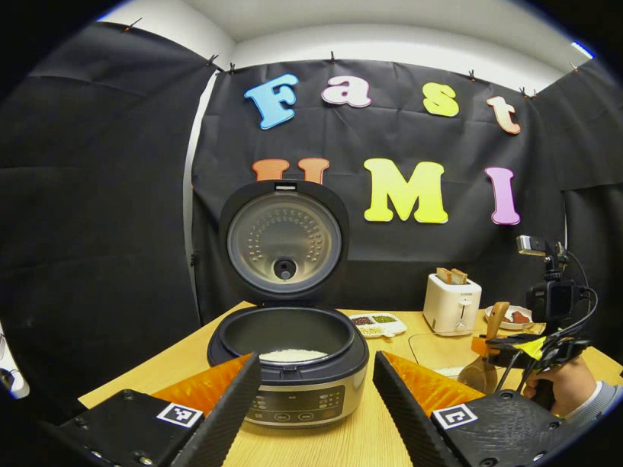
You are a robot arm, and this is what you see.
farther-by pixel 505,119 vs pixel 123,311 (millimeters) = 143
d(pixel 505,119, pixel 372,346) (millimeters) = 1257
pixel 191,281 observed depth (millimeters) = 933
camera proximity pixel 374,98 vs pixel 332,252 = pixel 332,252
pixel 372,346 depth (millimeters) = 493
